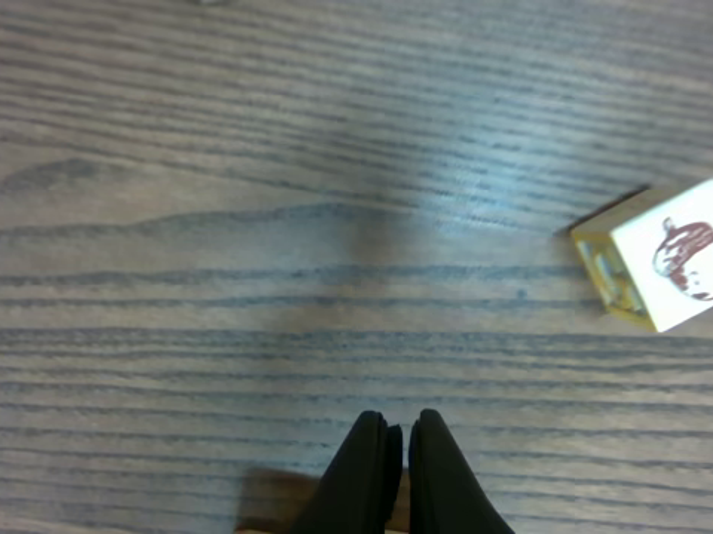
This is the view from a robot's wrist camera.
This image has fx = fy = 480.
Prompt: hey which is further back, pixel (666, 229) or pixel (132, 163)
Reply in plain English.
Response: Of pixel (666, 229) and pixel (132, 163), the one farther from the camera is pixel (132, 163).

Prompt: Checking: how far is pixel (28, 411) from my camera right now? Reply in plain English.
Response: Pixel (28, 411) has a depth from the camera of 16.2 centimetres.

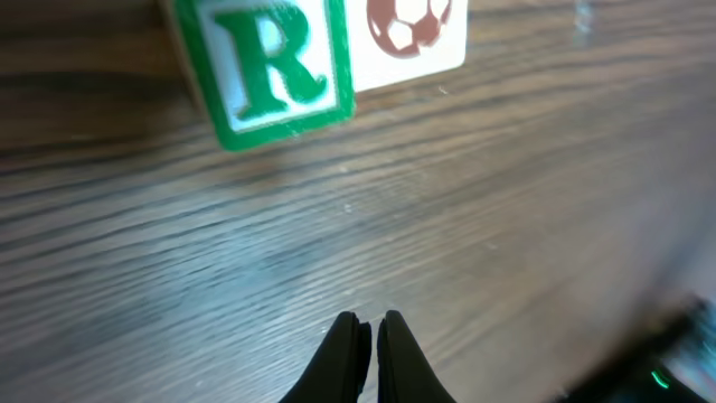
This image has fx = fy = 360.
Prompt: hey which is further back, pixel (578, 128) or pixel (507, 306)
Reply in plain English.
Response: Of pixel (578, 128) and pixel (507, 306), the one farther from the camera is pixel (507, 306).

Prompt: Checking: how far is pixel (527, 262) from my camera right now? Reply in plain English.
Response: Pixel (527, 262) has a depth from the camera of 20.9 centimetres.

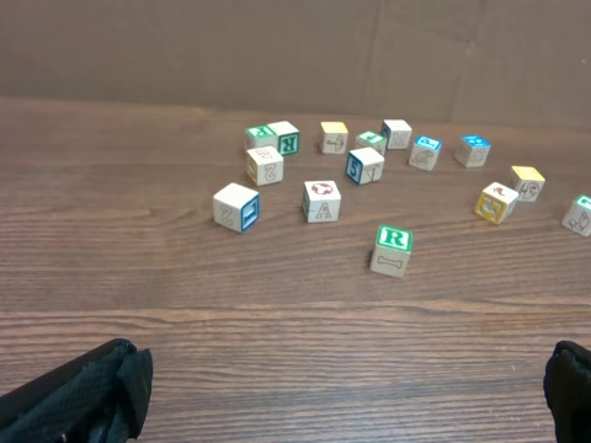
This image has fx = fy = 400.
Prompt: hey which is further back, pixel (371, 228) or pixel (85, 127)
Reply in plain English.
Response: Of pixel (371, 228) and pixel (85, 127), the one farther from the camera is pixel (85, 127).

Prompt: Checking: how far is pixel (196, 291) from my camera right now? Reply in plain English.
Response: Pixel (196, 291) has a depth from the camera of 31.6 centimetres.

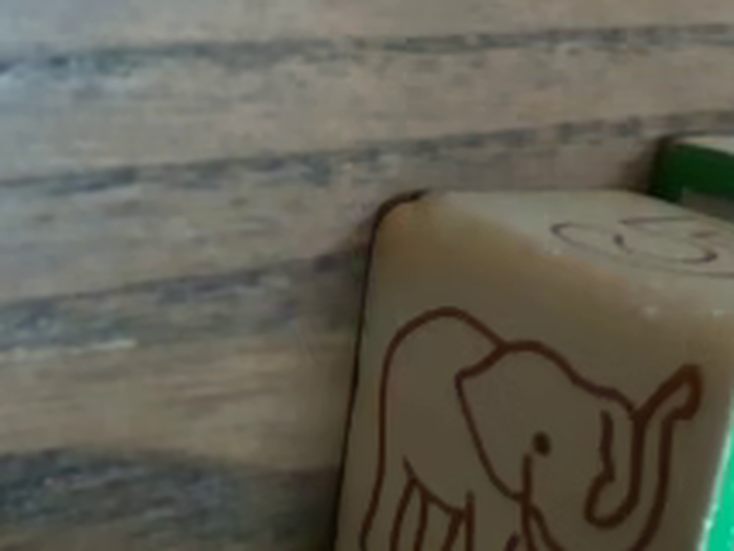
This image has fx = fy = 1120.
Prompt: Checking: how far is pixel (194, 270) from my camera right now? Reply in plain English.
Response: Pixel (194, 270) has a depth from the camera of 7.0 centimetres.

